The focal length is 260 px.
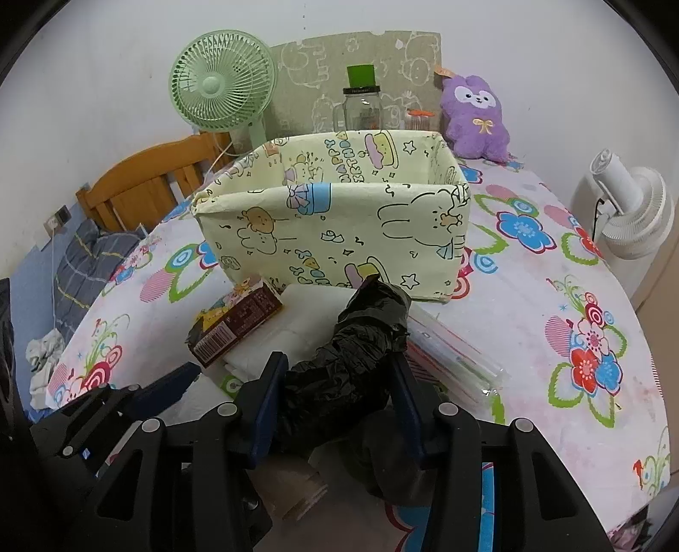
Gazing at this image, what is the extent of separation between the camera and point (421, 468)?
6.1 cm

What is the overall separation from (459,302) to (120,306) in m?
0.388

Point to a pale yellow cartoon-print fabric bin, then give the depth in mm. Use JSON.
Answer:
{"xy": [339, 230], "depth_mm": 168}

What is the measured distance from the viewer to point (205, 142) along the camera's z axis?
0.597 meters

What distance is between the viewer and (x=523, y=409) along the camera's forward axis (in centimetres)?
12.3

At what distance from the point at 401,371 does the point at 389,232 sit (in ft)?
0.299

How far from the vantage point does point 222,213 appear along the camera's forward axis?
0.169 m

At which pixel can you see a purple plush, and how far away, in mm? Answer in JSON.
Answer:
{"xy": [474, 114], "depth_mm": 396}

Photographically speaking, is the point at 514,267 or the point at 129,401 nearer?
the point at 129,401

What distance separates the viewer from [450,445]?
5.8cm

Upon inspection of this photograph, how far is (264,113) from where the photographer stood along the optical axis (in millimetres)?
573

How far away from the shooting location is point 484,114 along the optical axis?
39.0cm

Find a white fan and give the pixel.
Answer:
(630,213)

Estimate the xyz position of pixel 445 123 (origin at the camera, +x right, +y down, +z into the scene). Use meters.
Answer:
(0.246, -0.360, 0.507)

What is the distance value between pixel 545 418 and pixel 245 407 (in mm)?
177

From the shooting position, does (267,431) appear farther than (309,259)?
No

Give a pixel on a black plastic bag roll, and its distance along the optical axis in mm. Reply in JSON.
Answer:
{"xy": [352, 363], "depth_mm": 100}

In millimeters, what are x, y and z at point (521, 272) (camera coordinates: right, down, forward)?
(174, -6, 208)

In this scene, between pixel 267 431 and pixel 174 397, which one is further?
pixel 174 397

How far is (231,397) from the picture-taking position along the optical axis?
0.160 m

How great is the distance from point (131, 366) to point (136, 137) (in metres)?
0.859
